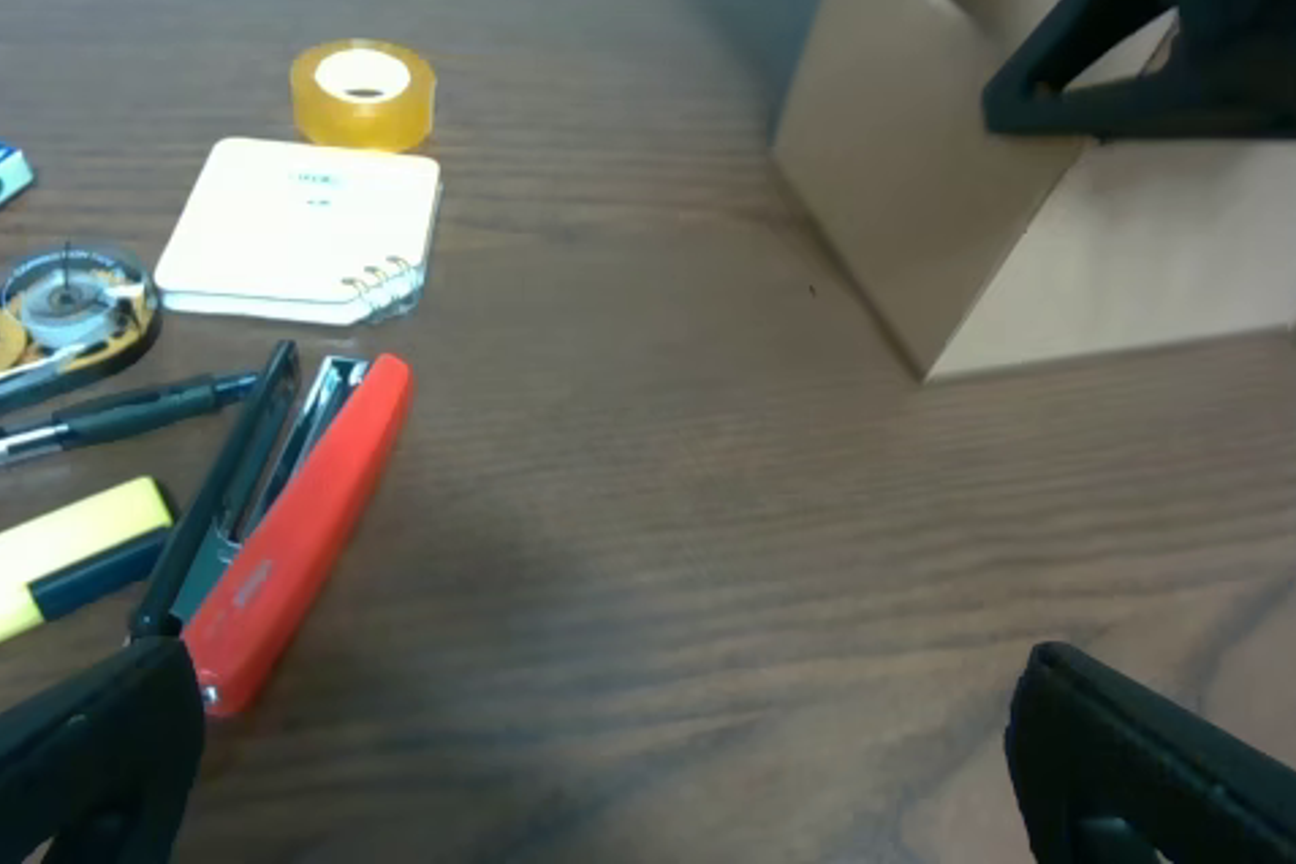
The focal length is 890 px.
| the notebook at (300, 240) span across | 80 millimetres |
